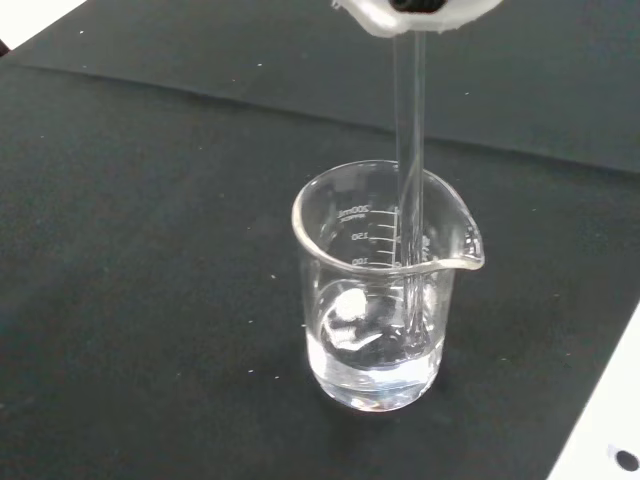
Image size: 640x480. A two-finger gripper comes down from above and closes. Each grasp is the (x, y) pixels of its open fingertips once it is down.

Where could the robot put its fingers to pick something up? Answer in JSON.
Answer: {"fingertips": [[277, 259], [493, 269]]}

